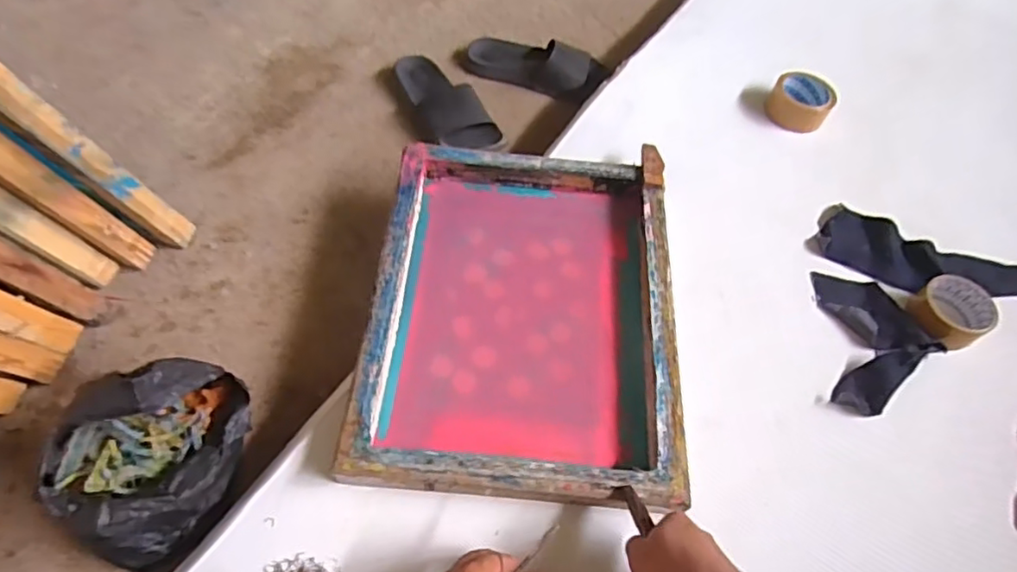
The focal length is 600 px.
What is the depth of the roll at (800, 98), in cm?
98.1
